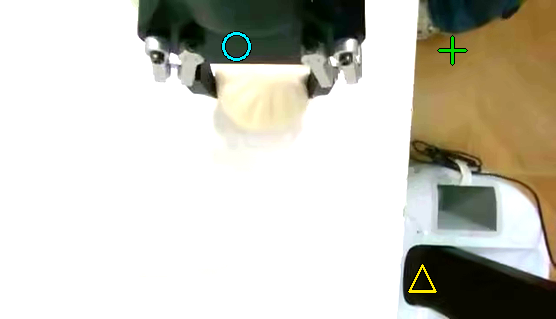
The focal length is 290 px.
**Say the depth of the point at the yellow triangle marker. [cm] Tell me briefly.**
About 74.1 cm.

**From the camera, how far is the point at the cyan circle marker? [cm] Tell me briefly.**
15.0 cm or so.

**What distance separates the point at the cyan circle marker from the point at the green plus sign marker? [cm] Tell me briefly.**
108.2 cm or so.

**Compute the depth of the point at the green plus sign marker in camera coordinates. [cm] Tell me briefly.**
Looks like 97.0 cm.

